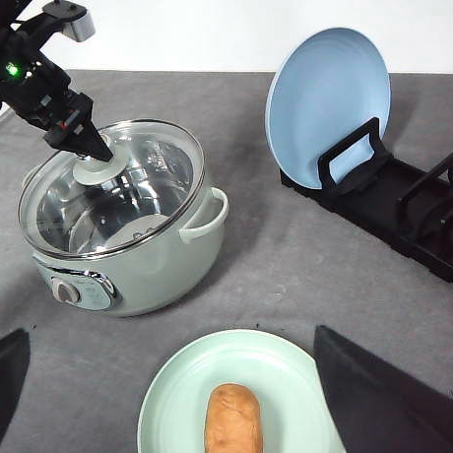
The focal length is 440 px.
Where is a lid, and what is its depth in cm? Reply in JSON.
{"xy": [70, 219], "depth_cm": 61.8}
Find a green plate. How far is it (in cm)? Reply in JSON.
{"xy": [256, 359], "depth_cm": 48.4}
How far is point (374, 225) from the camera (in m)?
0.55
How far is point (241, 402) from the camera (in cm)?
41.4
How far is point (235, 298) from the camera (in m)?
0.55
